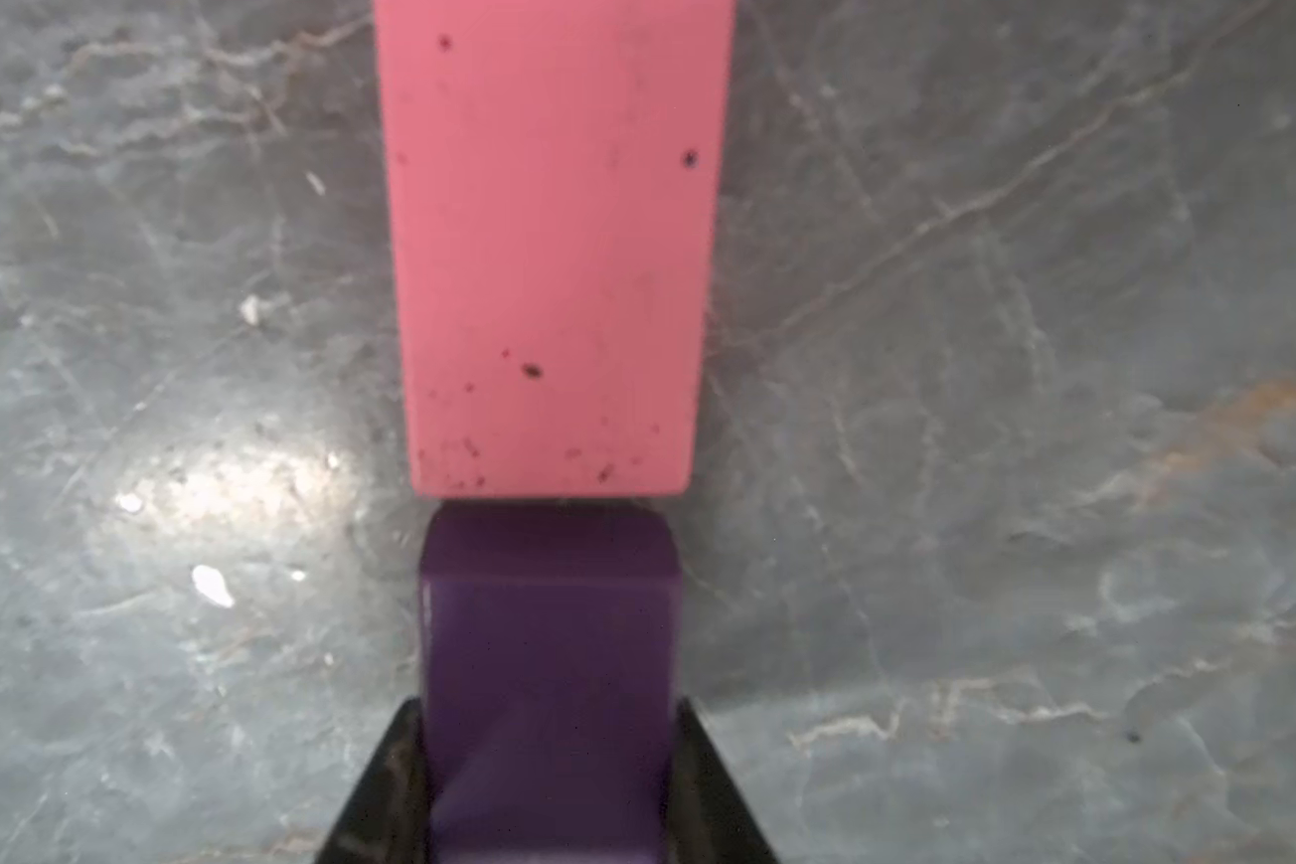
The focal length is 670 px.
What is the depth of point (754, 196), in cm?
7.3
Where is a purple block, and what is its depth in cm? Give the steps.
Position in the image: (564, 858)
Endpoints: (423, 725), (672, 725)
Apparent size = 672 - 423 = 249 px
True size ≈ 2.9 cm
Distance from the camera = focal length · true size / apparent size = 670 · 2.9 / 249 = 7.8 cm
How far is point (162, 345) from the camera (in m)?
0.078
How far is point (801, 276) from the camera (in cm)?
7.6
